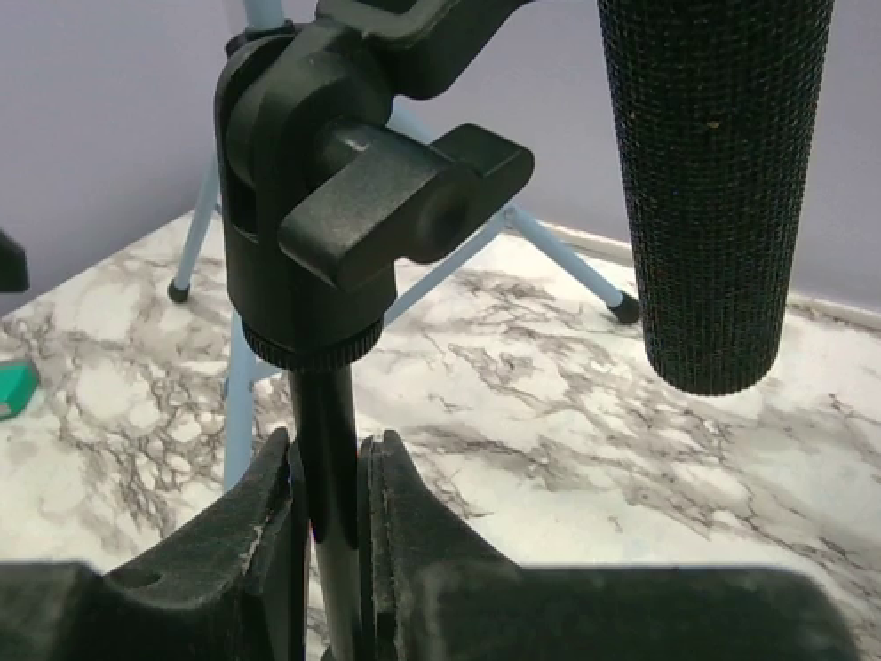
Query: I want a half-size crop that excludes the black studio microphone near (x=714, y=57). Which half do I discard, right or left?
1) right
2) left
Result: 1)
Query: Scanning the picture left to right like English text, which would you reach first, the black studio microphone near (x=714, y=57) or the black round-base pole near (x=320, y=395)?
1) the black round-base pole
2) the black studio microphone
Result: 1)
